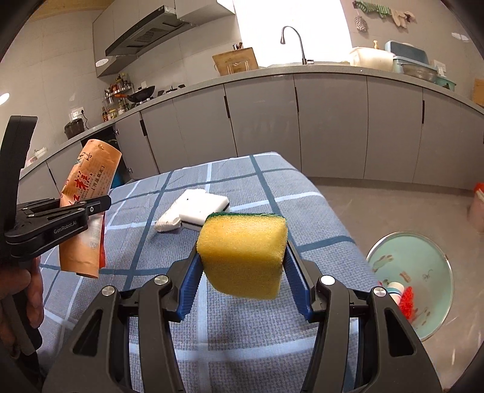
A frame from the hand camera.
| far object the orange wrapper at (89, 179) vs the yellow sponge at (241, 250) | The orange wrapper |
